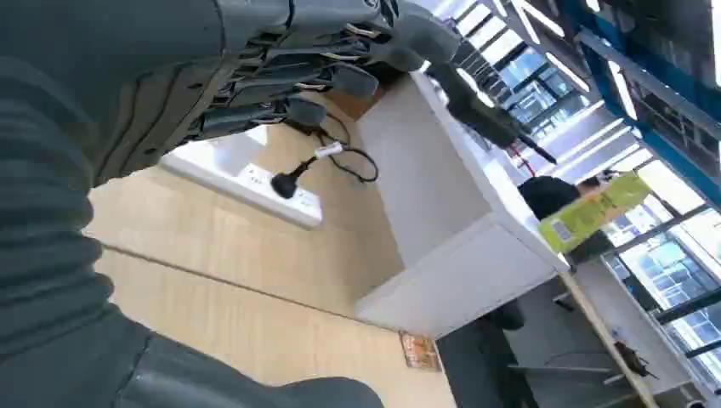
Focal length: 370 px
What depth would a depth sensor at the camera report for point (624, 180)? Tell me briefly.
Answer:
Point (624, 180) sits about 51.5cm away.
